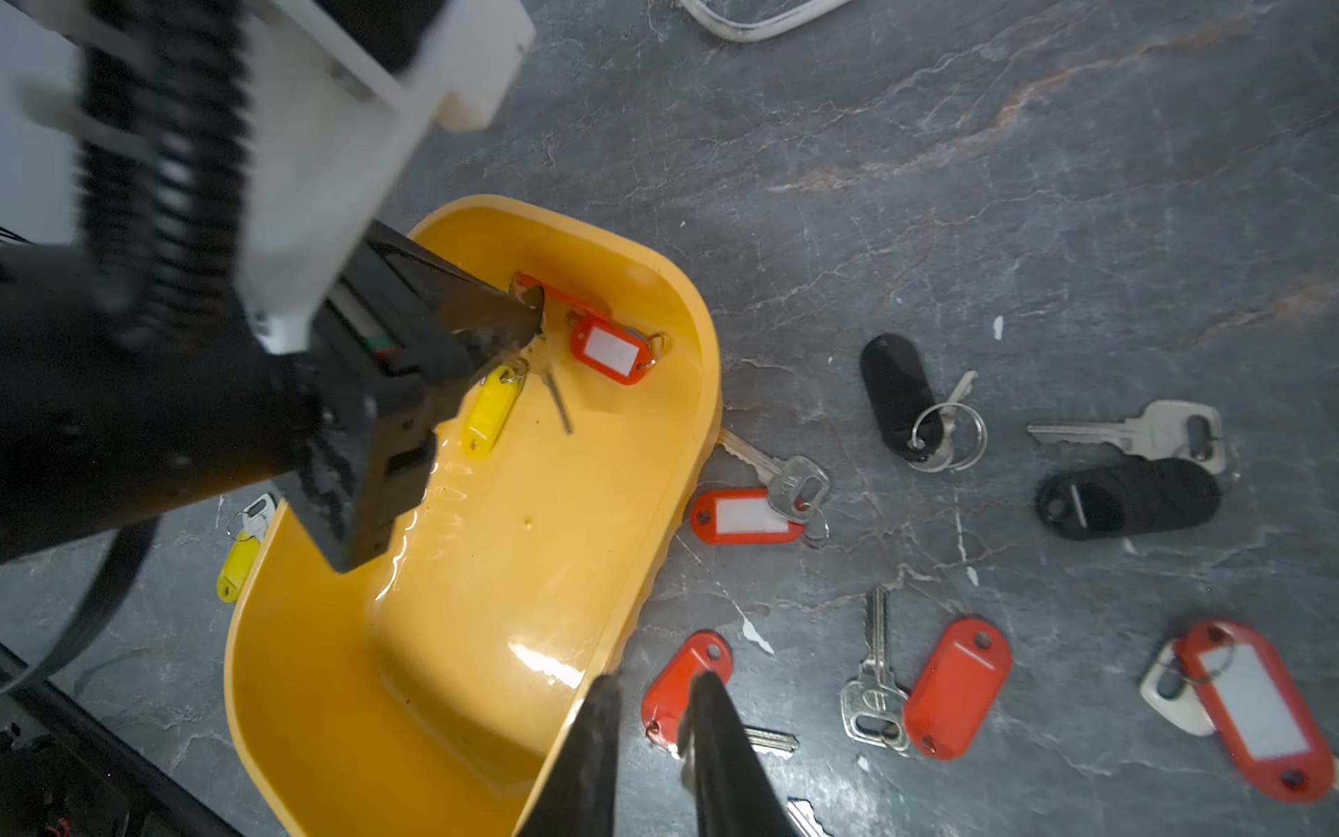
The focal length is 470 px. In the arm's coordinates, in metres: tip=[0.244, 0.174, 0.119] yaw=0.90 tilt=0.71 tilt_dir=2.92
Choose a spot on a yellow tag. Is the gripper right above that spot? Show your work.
Yellow tag: at (492, 410)
Spot straight below the gripper: (753, 587)
Error right in the picture ≈ -0.133 m
Error up in the picture ≈ 0.077 m
Picture right, in the arm's axes = (cos(yaw), sin(yaw)) = (cos(0.90), sin(0.90)) = (0.622, 0.783)
Picture up, in the arm's axes = (-sin(yaw), cos(yaw)) = (-0.783, 0.622)
Move = error right * picture right + error up * picture up = -0.133 * (0.622, 0.783) + 0.077 * (-0.783, 0.622) = (-0.143, -0.056) m
Goal = tip + move = (0.244, 0.174) + (-0.143, -0.056) = (0.101, 0.118) m
Length of the move = sqrt((-0.143)^2 + (-0.056)^2) = 0.154 m
Lined up (within 0.02 m)? 0.154 >= 0.02, so no
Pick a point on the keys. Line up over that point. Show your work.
Keys: at (563, 414)
Spot straight below the gripper: (753, 587)
Error right in the picture ≈ -0.093 m
Error up in the picture ≈ 0.073 m
Picture right, in the arm's axes = (cos(yaw), sin(yaw)) = (cos(0.90), sin(0.90)) = (0.622, 0.783)
Picture up, in the arm's axes = (-sin(yaw), cos(yaw)) = (-0.783, 0.622)
Move = error right * picture right + error up * picture up = -0.093 * (0.622, 0.783) + 0.073 * (-0.783, 0.622) = (-0.115, -0.027) m
Goal = tip + move = (0.244, 0.174) + (-0.115, -0.027) = (0.129, 0.147) m
Length of the move = sqrt((-0.115)^2 + (-0.027)^2) = 0.118 m
Lined up to begin with (within 0.02 m)? 0.118 >= 0.02, so no
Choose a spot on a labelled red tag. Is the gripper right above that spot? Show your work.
Labelled red tag: at (612, 347)
Spot straight below the gripper: (753, 587)
Error right in the picture ≈ -0.063 m
Error up in the picture ≈ 0.102 m
Picture right, in the arm's axes = (cos(yaw), sin(yaw)) = (cos(0.90), sin(0.90)) = (0.622, 0.783)
Picture up, in the arm's axes = (-sin(yaw), cos(yaw)) = (-0.783, 0.622)
Move = error right * picture right + error up * picture up = -0.063 * (0.622, 0.783) + 0.102 * (-0.783, 0.622) = (-0.119, 0.014) m
Goal = tip + move = (0.244, 0.174) + (-0.119, 0.014) = (0.125, 0.188) m
Length of the move = sqrt((-0.119)^2 + 0.014^2) = 0.120 m
Lined up (within 0.02 m)? 0.120 >= 0.02, so no
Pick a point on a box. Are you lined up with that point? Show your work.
Box: at (448, 653)
Spot straight below the gripper: (753, 587)
Error right in the picture ≈ -0.156 m
Error up in the picture ≈ -0.040 m
Picture right, in the arm's axes = (cos(yaw), sin(yaw)) = (cos(0.90), sin(0.90)) = (0.622, 0.783)
Picture up, in the arm's axes = (-sin(yaw), cos(yaw)) = (-0.783, 0.622)
Move = error right * picture right + error up * picture up = -0.156 * (0.622, 0.783) + (-0.040) * (-0.783, 0.622) = (-0.066, -0.147) m
Goal = tip + move = (0.244, 0.174) + (-0.066, -0.147) = (0.178, 0.027) m
Length of the move = sqrt((-0.066)^2 + (-0.147)^2) = 0.161 m
Lined up (within 0.02 m)? 0.161 >= 0.02, so no
